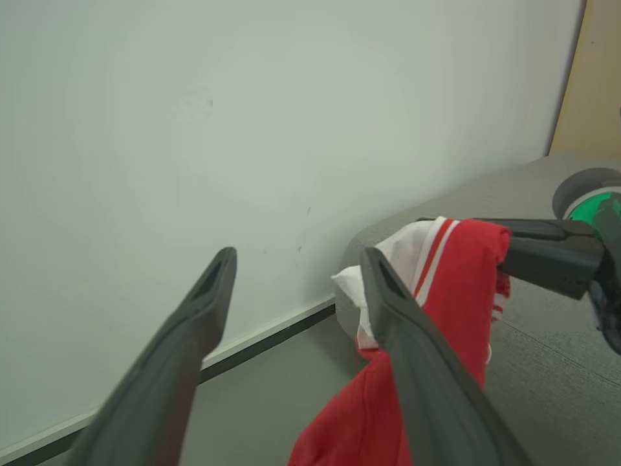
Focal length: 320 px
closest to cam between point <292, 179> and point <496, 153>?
point <292, 179>
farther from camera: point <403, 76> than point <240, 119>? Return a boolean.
true
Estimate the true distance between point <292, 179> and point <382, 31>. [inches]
14.6
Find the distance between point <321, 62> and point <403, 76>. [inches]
9.6
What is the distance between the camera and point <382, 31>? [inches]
26.9
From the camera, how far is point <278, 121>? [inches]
24.3
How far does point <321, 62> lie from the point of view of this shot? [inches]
24.7
